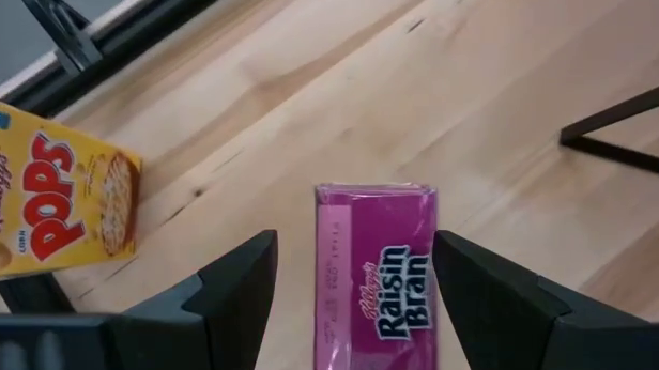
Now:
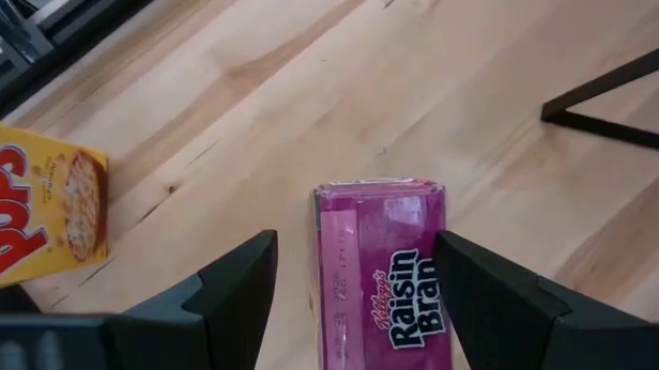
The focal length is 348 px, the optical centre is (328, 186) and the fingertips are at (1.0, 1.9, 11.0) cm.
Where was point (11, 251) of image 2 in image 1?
[53, 240]
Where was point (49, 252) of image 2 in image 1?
[85, 244]
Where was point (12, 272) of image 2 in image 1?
[53, 259]
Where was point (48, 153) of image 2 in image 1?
[91, 152]
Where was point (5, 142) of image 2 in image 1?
[57, 140]
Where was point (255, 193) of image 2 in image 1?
[277, 199]
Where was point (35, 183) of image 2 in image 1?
[79, 179]
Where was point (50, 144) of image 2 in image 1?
[94, 144]
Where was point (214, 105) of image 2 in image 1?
[243, 115]
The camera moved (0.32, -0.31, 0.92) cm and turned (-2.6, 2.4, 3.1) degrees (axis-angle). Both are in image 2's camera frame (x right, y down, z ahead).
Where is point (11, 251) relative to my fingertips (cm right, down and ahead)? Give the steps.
Same point in image 1: (53, 240)
Lens distortion: small
Without the rotation = (53, 240) rotated by (2.6, -2.4, -3.1) degrees = (34, 241)
Parallax in x = 34 - 11 = 23 px
Pixels from centre = 34 - 328 = -294 px
Depth = (focal length · move right - pixels from centre · move ahead) / parallax = (348 · 0.32 - (-294) · 0.92) / 23 = (111.36 - (-270.48)) / 23 = 381.84 / 23 = 16.6 cm
Right of the camera ≈ -15.4 cm
Down from the camera ≈ 3.2 cm
Offset = (right, down, depth) - fingertips = (-15.4, 3.2, 16.6) - (1.0, 1.9, 11.0) = (-16.4, 1.3, 5.6) cm
Between the fingers? no
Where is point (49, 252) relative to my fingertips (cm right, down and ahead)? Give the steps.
Same point in image 1: (85, 244)
Lens distortion: small
Without the rotation = (85, 244) rotated by (2.6, -2.4, -3.1) degrees = (68, 243)
Parallax in x = 68 - 49 = 19 px
Pixels from centre = 68 - 328 = -260 px
Depth = (focal length · move right - pixels from centre · move ahead) / parallax = (348 · 0.32 - (-260) · 0.92) / 19 = (111.36 - (-239.2)) / 19 = 350.56 / 19 = 18.5 cm
Right of the camera ≈ -15.1 cm
Down from the camera ≈ 3.6 cm
Offset = (right, down, depth) - fingertips = (-15.1, 3.6, 18.5) - (1.0, 1.9, 11.0) = (-16.1, 1.7, 7.5) cm
Between the fingers? no
